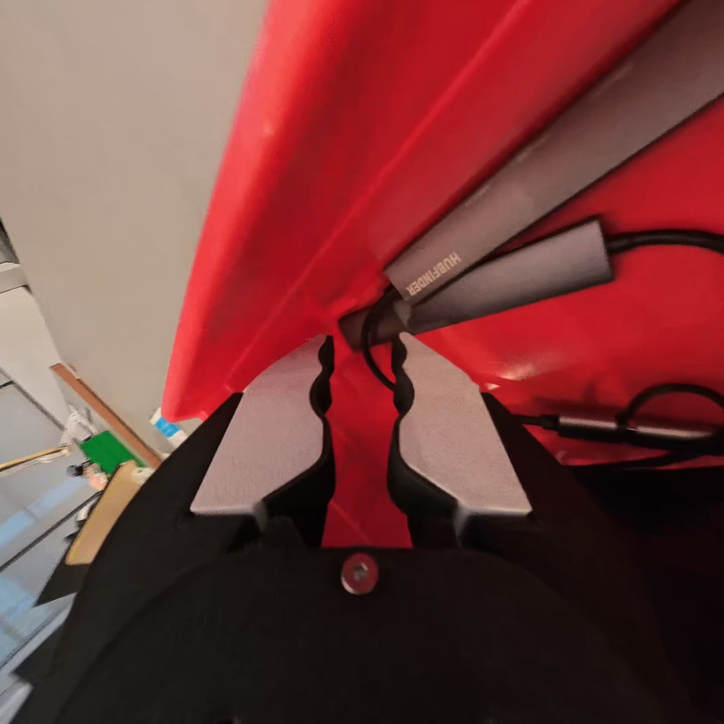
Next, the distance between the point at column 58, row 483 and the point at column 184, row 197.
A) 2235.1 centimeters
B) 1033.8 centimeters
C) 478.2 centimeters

C)

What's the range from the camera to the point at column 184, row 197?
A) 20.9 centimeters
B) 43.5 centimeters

A)

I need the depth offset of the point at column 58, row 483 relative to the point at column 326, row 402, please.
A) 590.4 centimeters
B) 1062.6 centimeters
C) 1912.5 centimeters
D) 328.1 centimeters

D)

